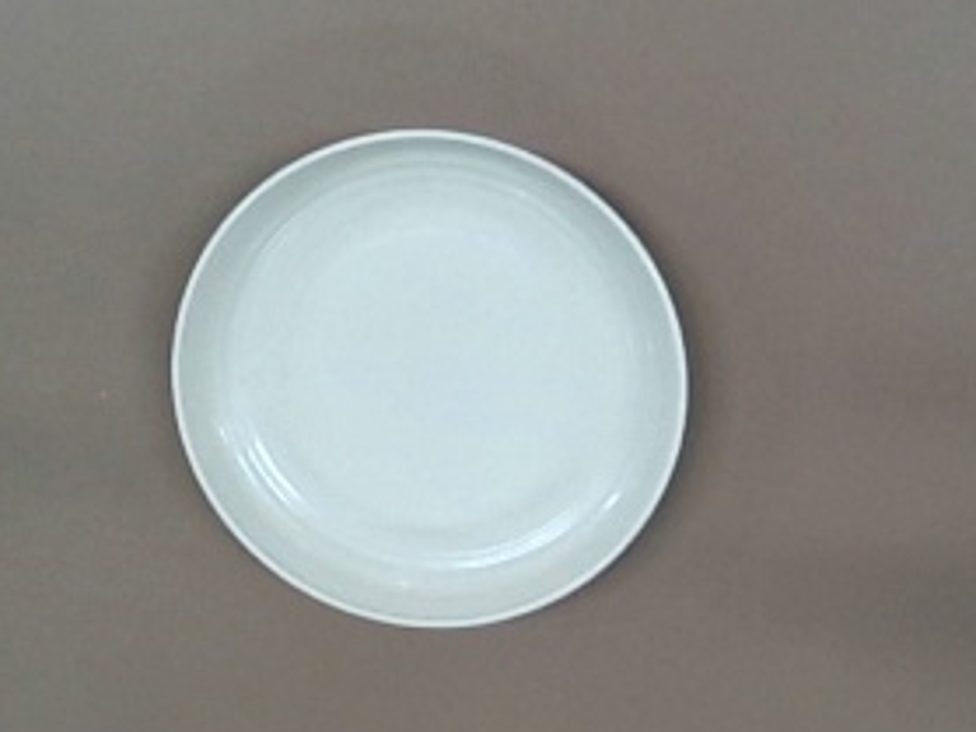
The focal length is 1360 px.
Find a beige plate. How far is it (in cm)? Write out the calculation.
Pixel: (435, 376)
Edge pixels: (182, 296), (676, 461)
Apparent size = √((676 − 182)² + (461 − 296)²) = 521 px
Physical size ≈ 20.1 cm
Depth = focal length × physical size / apparent size = 1360 × 20.1 / 521 = 52.5 cm
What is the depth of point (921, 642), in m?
0.566
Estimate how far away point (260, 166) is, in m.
0.525
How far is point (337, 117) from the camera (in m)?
0.518
